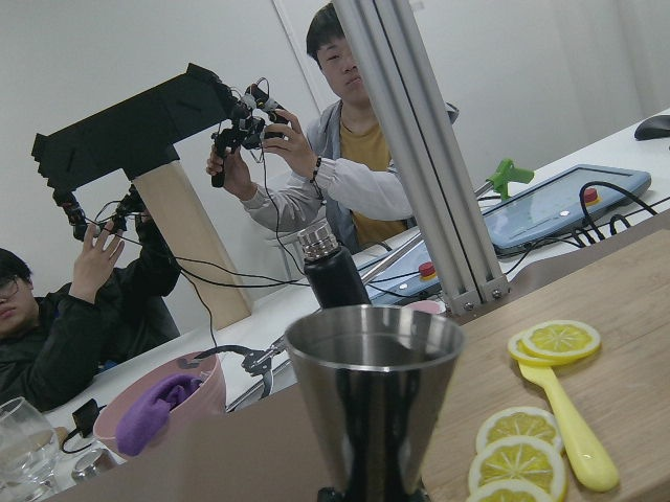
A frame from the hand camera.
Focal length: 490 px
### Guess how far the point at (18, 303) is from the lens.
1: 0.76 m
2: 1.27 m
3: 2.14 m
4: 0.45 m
2: 1.27 m

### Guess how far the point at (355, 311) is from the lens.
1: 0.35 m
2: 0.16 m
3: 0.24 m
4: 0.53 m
2: 0.16 m

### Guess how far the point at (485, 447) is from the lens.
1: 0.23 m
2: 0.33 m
2: 0.33 m

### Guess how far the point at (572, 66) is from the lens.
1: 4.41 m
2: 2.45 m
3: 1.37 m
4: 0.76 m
2: 2.45 m

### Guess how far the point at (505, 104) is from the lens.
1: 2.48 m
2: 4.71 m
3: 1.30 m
1: 2.48 m

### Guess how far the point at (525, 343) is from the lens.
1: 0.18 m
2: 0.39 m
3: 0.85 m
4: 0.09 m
2: 0.39 m

